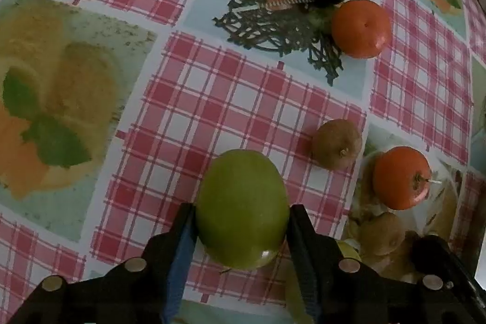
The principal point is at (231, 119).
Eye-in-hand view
Locate the green apple in 3D relative to the camera. Output x, y, z in cm, where the axes are x right, y down, z forward. -> (0.1, 2.6, 9.9)
